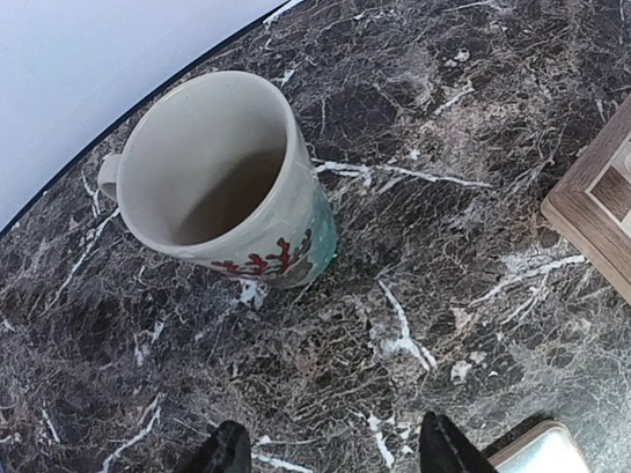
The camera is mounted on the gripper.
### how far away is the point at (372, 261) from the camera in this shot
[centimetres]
About 27.7 cm.

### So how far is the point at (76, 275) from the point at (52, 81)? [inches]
About 7.9 in, straight-line.

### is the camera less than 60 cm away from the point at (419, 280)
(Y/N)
Y

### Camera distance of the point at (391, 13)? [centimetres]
The point at (391, 13) sits about 33.8 cm away.

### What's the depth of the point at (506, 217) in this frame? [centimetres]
It's 26.0 cm away.

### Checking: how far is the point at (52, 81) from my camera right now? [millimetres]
About 323 mm from the camera.

